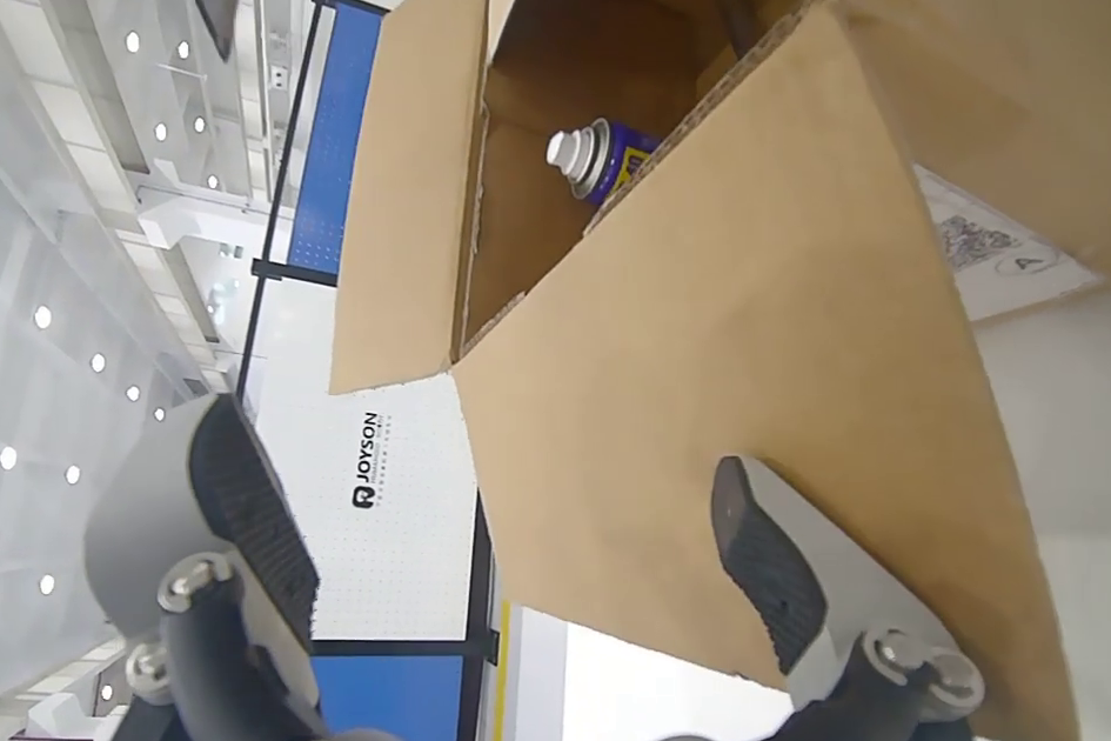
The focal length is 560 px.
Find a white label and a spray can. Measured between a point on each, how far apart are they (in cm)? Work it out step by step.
White label: at (1004, 269), depth ≈ 15.8 cm
Spray can: at (596, 157), depth ≈ 30.9 cm
Difference across the image ≈ 14.1 cm
Depth difference = 30.9 − 15.8 = 15.1 cm
Total distance = √(difference across the image² + depth difference²) = √(14.1² + 15.1²) = 20.7 cm
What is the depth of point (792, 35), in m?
0.098
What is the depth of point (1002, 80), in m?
0.097
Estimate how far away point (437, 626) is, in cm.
237.9
